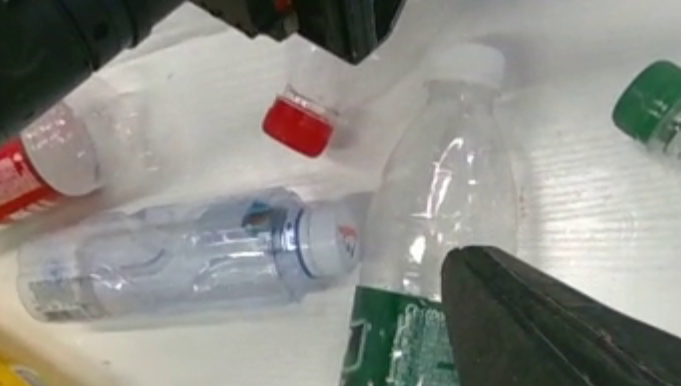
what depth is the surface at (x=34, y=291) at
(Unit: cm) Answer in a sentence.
The estimated depth of the surface at (x=34, y=291) from the camera is 43.3 centimetres.

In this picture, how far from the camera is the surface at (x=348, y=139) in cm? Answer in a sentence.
The z-distance from the camera to the surface at (x=348, y=139) is 43.5 centimetres.

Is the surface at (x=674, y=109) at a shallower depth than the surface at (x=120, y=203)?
yes

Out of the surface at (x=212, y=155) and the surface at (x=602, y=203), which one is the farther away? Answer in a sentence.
Between the surface at (x=602, y=203) and the surface at (x=212, y=155), the one that lies farther from the camera is the surface at (x=212, y=155).

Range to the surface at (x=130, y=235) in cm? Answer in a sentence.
From the lens, the surface at (x=130, y=235) is about 42.7 centimetres away.

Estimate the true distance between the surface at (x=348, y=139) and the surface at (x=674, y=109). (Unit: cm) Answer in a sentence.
The Euclidean distance from the surface at (x=348, y=139) to the surface at (x=674, y=109) measures 15.4 centimetres.

